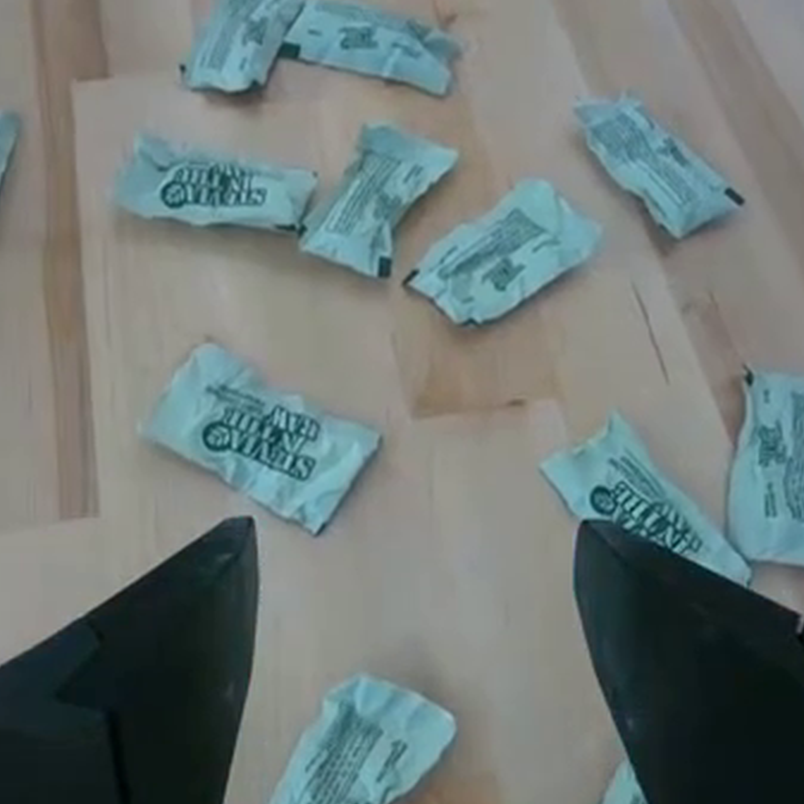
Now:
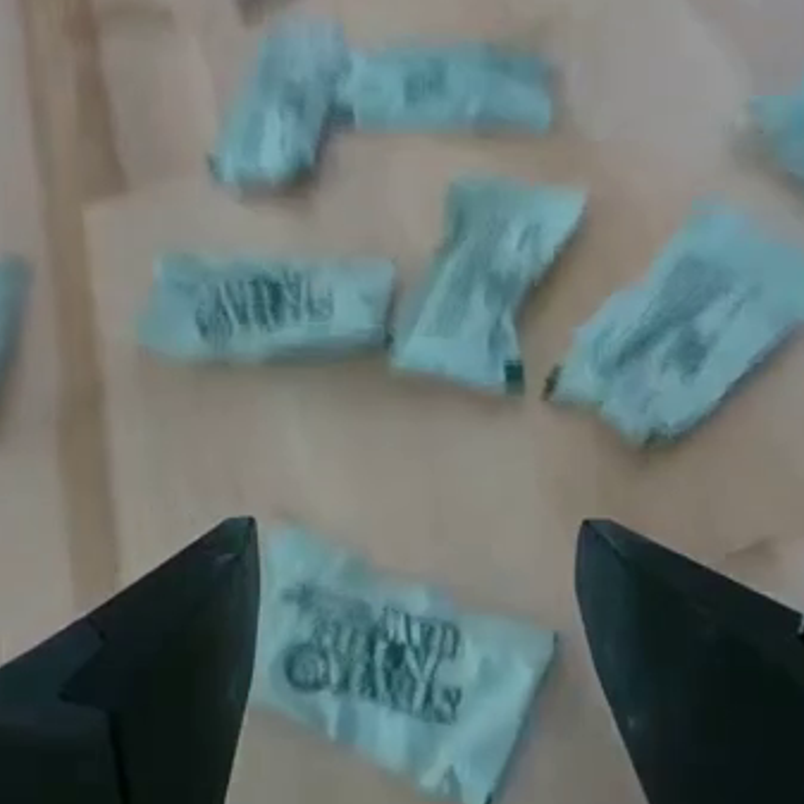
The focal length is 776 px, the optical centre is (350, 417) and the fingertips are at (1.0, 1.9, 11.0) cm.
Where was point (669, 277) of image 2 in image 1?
[500, 222]
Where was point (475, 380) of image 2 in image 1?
[358, 267]
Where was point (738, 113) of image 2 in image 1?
[570, 113]
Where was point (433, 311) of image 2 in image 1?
[337, 214]
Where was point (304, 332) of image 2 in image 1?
[241, 213]
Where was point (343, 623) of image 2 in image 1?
[245, 411]
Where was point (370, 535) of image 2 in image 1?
[270, 358]
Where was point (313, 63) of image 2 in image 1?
[273, 2]
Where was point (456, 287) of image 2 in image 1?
[356, 200]
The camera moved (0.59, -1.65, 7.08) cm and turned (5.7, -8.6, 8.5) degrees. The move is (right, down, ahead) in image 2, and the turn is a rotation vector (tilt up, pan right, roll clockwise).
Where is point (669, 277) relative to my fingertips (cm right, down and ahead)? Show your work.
Same point in image 1: (500, 222)
Lens distortion: small
Without the rotation = (500, 222) rotated by (-5.7, 8.6, -8.5) degrees = (594, 267)
Disparity in x = 594 − 669 = -75 px
Pixels from centre = 594 − 350 = 244 px
Depth = (focal length × move right − pixels from centre × move ahead) ÷ disparity = (776 × 0.59 − 244 × 7.08) ÷ (-75) = (457.84 − 1727.52) ÷ (-75) = -1269.68 ÷ (-75) = 16.9 cm
Right of the camera = (x − centre x) × depth ÷ focal length = (669 − 350) × 16.9 ÷ 776 = 6.9 cm
Down from the camera = (y − centre y) × depth ÷ focal length = (277 − 417) × 16.9 ÷ 776 = -3.0 cm
From the fingertips = (right, down, depth) − fingertips = (6.9, -3.0, 16.9) − (1.0, 1.9, 11.0) = (5.9, -4.9, 5.9) cm
Would the fingertips close on that exact spot? no
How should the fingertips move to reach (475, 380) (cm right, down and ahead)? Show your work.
Same point in image 1: (358, 267)
Lens distortion: small
Without the rotation = (358, 267) rotated by (-5.7, 8.6, -8.5) degrees = (458, 336)
Disparity in y = 336 − 380 = -44 px
Pixels from centre = 336 − 417 = -81 px
Depth = (focal length × move down − pixels from centre × move ahead) ÷ disparity = (776 × (-1.65) − (-81) × 7.08) ÷ (-44) = (-1280.4 − (-573.48)) ÷ (-44) = -706.92 ÷ (-44) = 16.1 cm
Right of the camera = (x − centre x) × depth ÷ focal length = (475 − 350) × 16.1 ÷ 776 = 2.6 cm
Down from the camera = (y − centre y) × depth ÷ focal length = (380 − 417) × 16.1 ÷ 776 = -0.8 cm
From the fingertips = (right, down, depth) − fingertips = (2.6, -0.8, 16.1) − (1.0, 1.9, 11.0) = (1.6, -2.7, 5.1) cm
Would the fingertips close on that exact spot? no
